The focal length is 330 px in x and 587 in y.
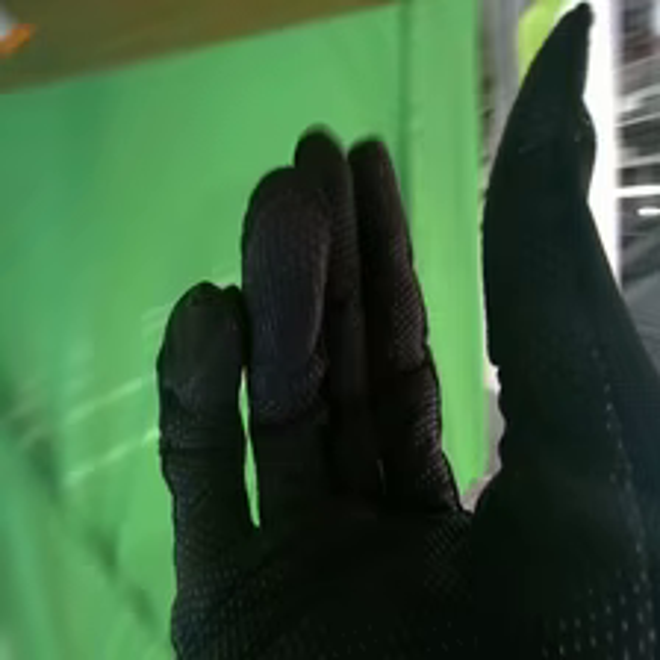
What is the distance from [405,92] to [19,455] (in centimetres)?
139.5

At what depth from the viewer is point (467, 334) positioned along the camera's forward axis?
140.8cm

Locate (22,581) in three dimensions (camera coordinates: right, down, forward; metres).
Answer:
(-0.961, 0.442, 1.024)

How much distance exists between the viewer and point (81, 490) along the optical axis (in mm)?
1055

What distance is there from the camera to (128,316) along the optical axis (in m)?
1.051

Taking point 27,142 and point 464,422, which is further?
point 464,422

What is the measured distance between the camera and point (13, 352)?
0.947 meters

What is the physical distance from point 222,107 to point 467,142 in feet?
3.038

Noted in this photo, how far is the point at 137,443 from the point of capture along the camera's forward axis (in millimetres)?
1104

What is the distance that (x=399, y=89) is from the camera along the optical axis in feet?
4.005

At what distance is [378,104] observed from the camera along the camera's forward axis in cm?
119.0

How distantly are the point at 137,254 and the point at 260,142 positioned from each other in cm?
43.7

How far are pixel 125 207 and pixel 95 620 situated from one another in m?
0.802

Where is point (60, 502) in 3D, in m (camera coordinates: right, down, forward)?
(-0.858, 0.309, 1.038)

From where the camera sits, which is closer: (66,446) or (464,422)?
(66,446)

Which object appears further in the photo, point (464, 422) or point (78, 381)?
point (464, 422)

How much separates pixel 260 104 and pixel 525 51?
2.183 meters

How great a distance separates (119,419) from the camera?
3.531 feet

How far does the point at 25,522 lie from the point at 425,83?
1546 millimetres

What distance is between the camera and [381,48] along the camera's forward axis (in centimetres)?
117.9

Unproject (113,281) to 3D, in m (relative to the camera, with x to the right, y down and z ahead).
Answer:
(-0.680, -0.081, 1.022)
